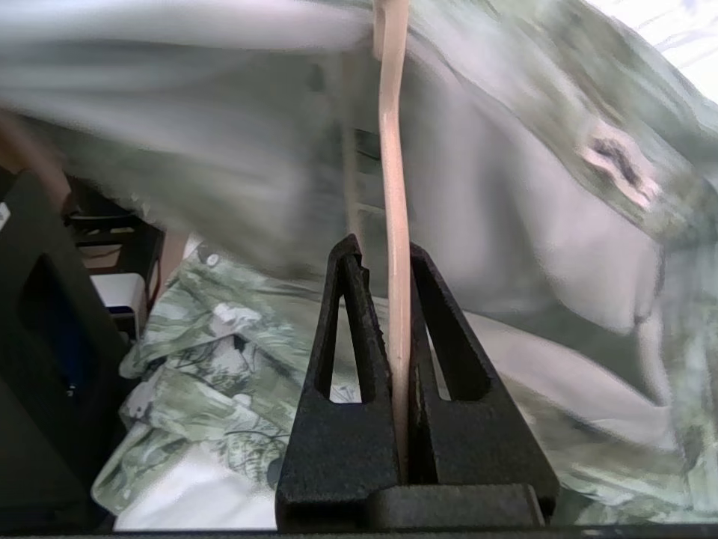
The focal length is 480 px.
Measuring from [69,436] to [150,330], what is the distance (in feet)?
0.335

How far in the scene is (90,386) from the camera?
0.428 meters

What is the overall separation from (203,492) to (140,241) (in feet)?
1.357

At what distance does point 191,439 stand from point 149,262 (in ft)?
1.085

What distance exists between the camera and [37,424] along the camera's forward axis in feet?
1.038

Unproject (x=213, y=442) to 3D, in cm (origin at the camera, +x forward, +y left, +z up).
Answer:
(33.0, 10.4, -12.2)

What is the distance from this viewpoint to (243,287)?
0.390 metres

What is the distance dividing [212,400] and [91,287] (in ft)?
0.538

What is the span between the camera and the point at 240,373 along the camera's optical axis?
0.370 meters

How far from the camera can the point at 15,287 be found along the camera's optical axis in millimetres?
302

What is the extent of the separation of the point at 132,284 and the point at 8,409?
10.50 inches

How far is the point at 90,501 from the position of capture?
380mm

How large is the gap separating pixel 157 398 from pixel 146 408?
16mm

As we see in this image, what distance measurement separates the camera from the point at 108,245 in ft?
2.081

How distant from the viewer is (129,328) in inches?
20.83

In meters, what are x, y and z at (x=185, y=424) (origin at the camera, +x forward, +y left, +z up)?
(0.342, 0.128, -0.114)

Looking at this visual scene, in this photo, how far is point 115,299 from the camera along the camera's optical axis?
0.538 metres

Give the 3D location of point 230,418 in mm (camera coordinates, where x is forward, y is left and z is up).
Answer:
(337, 93, -107)
